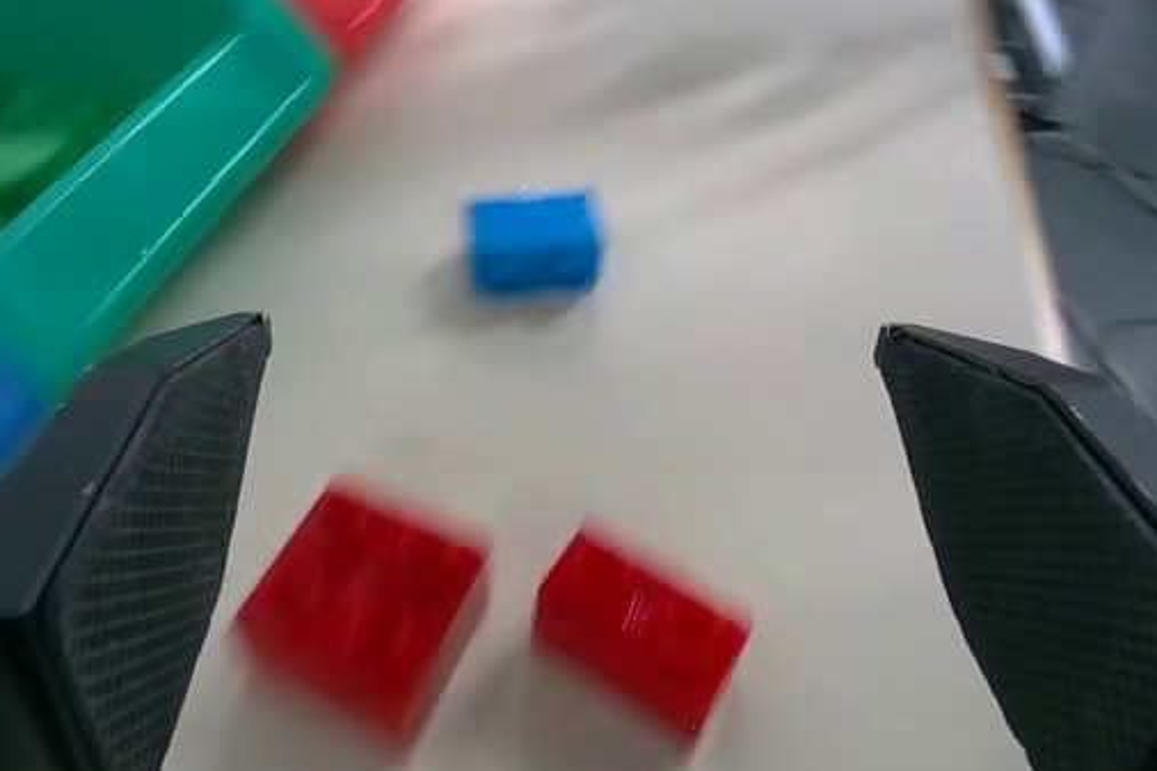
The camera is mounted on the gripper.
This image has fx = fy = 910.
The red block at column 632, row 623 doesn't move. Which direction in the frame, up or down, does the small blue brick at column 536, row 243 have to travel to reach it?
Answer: down
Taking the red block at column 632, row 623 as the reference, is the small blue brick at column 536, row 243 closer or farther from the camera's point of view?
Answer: farther
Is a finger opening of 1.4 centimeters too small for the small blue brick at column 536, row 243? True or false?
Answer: True
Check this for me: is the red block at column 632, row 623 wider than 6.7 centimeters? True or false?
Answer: False
